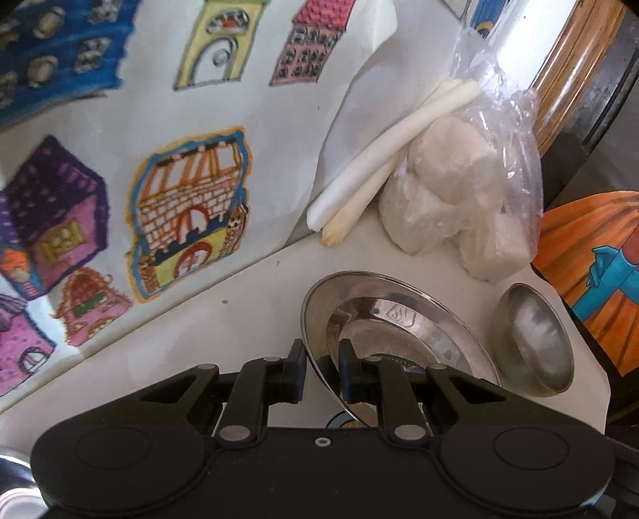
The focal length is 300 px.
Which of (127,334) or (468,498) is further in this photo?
(127,334)

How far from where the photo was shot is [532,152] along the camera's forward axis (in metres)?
0.215

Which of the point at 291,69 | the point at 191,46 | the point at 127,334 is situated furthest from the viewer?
the point at 127,334

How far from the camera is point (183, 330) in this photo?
178 millimetres

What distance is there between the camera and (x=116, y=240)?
0.117 metres

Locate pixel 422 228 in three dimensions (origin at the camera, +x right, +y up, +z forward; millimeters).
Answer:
(98, 46, 278)

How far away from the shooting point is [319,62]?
13.1cm

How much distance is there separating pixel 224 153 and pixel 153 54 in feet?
0.228

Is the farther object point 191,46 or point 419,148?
point 419,148

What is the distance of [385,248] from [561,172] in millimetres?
539

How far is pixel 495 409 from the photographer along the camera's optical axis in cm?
6.2

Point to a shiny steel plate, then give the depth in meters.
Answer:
[403,323], 0.220 meters

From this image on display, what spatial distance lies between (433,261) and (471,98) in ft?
0.605

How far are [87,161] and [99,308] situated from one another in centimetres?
8.8

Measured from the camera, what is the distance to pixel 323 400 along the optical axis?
0.186 metres

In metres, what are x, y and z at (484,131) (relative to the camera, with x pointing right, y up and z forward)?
(0.150, 0.133, 0.224)

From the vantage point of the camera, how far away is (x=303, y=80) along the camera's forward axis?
136mm

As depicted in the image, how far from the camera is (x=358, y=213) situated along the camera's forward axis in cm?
26.7
